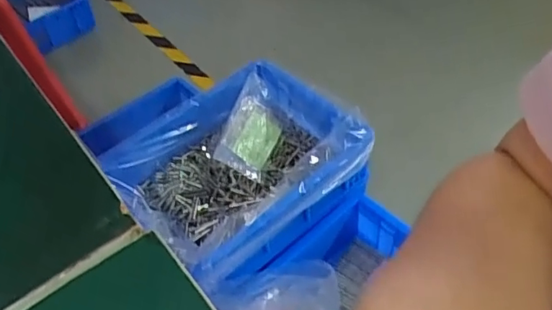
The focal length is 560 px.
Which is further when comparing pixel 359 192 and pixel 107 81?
pixel 107 81

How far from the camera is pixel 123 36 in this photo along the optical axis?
140.9cm

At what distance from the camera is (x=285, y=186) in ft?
3.032

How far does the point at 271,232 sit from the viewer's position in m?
0.827

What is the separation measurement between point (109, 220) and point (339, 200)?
64.9cm

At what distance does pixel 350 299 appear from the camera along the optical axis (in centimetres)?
93.1

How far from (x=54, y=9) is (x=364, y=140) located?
87.6cm

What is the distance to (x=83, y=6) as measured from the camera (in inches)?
53.86

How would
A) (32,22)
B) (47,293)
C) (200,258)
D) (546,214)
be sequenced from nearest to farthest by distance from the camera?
(546,214) → (47,293) → (200,258) → (32,22)

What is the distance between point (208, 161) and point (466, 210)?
2.518 feet

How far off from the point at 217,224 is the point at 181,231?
0.061 metres

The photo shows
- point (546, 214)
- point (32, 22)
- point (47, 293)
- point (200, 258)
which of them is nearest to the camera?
point (546, 214)

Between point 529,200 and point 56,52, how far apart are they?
130.8 cm

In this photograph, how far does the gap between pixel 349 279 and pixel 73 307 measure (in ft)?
2.330

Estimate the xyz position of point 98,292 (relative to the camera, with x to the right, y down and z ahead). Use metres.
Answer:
(-0.093, 0.072, 0.293)

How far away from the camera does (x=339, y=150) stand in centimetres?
90.1

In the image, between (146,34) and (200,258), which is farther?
(146,34)

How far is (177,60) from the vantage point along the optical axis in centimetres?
140.3

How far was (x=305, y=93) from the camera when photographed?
0.982 meters

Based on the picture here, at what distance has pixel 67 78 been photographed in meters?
1.362

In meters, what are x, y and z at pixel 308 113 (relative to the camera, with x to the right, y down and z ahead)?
(0.056, -0.073, 0.983)

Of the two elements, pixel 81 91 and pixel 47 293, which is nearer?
pixel 47 293

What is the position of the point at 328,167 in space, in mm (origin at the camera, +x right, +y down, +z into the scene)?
(81, 20, 868)
